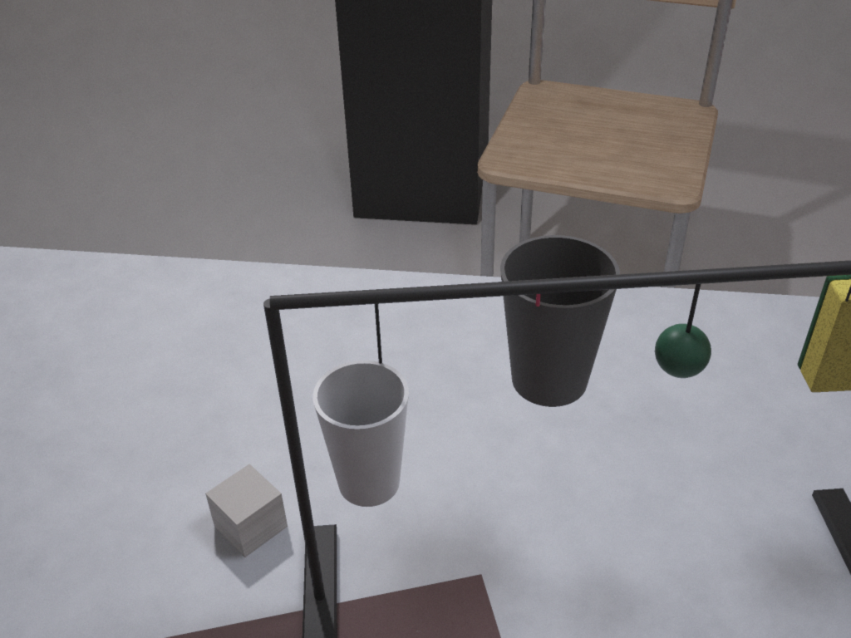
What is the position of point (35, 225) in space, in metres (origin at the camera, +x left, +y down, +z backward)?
(1.062, -0.254, -2.529)

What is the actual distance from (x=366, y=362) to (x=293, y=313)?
524 mm

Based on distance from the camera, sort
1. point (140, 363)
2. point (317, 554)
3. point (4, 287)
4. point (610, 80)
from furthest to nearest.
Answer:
1. point (610, 80)
2. point (4, 287)
3. point (140, 363)
4. point (317, 554)

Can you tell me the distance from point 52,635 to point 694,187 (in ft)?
4.502

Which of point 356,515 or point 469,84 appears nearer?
point 356,515

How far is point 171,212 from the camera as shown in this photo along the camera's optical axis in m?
2.565

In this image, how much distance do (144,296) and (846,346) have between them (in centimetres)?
85.0

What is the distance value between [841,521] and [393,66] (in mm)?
1616

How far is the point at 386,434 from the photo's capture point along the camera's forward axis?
0.627 m

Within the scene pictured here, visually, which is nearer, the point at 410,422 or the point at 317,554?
the point at 317,554

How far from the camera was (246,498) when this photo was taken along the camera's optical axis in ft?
2.900

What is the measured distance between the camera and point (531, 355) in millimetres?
678

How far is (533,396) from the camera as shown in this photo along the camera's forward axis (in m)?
0.711

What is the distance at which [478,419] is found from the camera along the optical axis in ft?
3.362

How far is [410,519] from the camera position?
3.033 ft

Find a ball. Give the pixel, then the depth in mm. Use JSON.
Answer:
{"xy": [682, 350], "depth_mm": 657}

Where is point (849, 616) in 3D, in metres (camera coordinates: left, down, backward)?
(-0.381, 0.267, -0.834)

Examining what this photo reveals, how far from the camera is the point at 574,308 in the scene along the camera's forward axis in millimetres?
633
